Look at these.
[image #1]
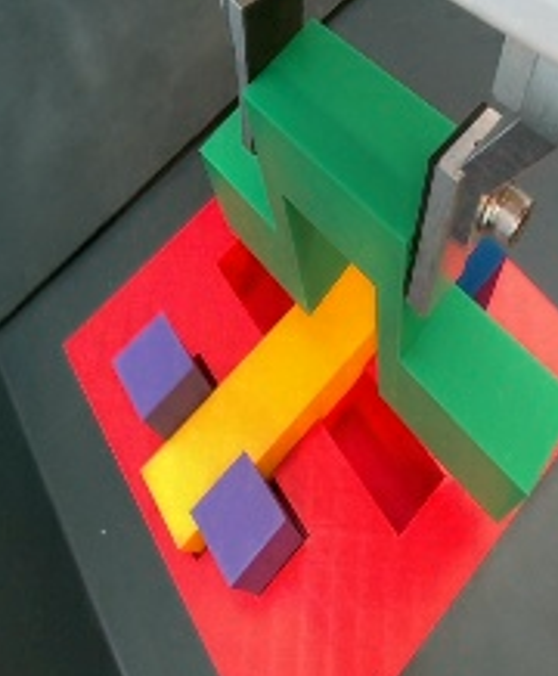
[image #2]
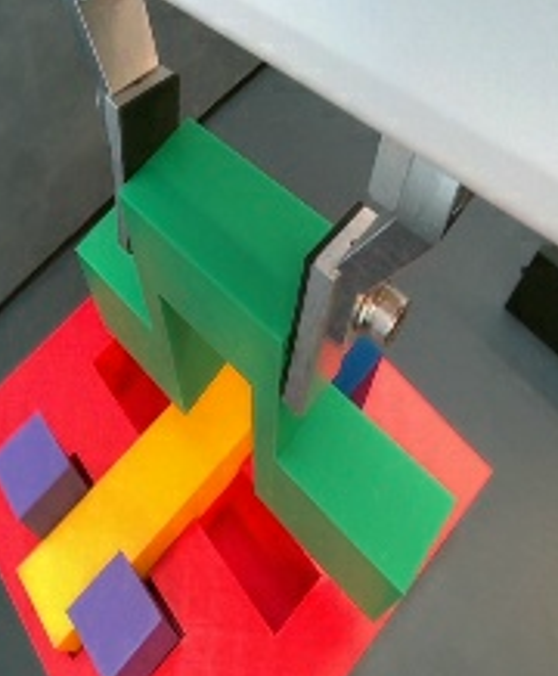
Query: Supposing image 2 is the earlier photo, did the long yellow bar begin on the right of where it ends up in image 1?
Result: No.
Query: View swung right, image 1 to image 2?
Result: Yes.
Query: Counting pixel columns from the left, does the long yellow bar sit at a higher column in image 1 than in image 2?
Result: Yes.
